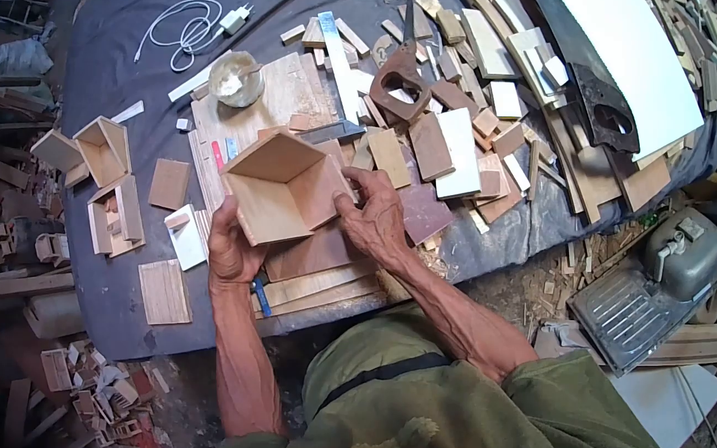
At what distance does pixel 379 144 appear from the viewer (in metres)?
0.49

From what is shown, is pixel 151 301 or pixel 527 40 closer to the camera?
pixel 527 40

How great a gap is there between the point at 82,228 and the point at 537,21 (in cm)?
105.8

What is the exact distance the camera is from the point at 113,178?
0.59 metres

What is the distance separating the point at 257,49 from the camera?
1.900 feet

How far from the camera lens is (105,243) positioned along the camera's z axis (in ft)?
1.90

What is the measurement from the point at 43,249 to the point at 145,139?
167.3 centimetres

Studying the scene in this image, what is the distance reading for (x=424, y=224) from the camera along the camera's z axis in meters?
0.50

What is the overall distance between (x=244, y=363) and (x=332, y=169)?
11.07 inches

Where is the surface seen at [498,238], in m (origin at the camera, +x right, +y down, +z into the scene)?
(0.228, 0.025, 0.519)

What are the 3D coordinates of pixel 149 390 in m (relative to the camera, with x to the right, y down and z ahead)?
(-1.154, 0.964, 1.471)

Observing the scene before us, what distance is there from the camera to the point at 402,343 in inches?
16.72

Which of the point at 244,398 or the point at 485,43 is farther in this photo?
the point at 485,43

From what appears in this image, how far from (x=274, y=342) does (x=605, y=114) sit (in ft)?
4.56

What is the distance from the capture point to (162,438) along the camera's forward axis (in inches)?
60.05

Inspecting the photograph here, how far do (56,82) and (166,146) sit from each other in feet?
8.88

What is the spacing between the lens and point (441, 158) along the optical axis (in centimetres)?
47.5

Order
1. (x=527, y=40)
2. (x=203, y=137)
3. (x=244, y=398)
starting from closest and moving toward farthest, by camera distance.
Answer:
1. (x=244, y=398)
2. (x=527, y=40)
3. (x=203, y=137)

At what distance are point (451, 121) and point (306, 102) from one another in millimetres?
239

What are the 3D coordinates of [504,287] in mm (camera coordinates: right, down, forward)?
(586, 255, 1246)

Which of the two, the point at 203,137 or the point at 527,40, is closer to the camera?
the point at 527,40

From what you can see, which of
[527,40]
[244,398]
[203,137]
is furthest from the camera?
[203,137]

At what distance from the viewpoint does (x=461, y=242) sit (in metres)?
0.53
